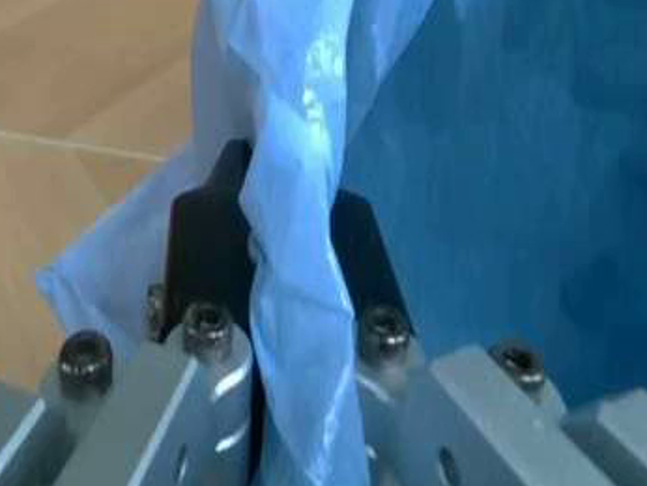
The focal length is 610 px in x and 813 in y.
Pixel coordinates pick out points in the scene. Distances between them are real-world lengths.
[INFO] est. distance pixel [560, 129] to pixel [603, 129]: 1.2 cm
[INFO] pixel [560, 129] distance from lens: 21.8 cm
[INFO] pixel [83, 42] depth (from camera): 59.0 cm
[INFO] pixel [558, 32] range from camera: 20.2 cm
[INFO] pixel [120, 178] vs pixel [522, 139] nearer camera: pixel [522, 139]
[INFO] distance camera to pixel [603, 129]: 21.4 cm
